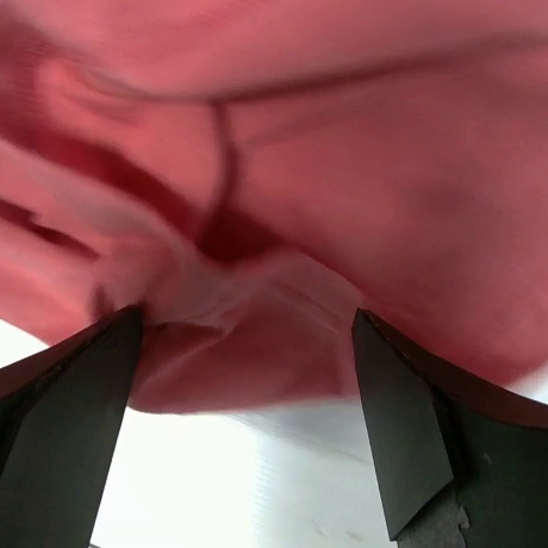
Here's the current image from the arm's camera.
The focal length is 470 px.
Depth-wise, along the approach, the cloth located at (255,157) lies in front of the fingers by 0.030 meters.
